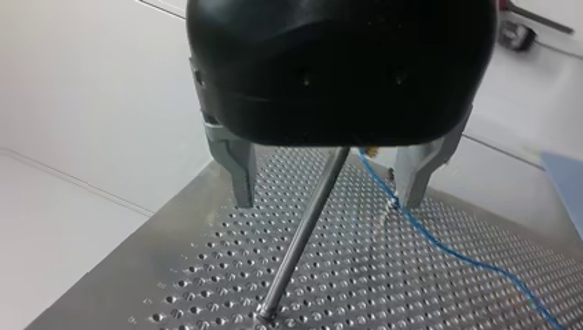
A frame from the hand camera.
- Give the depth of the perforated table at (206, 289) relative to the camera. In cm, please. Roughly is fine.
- ~34 cm
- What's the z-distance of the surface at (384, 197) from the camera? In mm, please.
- ~641 mm
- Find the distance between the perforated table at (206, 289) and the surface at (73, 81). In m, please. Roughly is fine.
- ~1.24 m
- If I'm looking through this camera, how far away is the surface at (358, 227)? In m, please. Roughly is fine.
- ~0.53 m
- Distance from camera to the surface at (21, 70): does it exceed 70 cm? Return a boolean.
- true
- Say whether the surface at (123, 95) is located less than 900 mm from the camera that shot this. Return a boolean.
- false
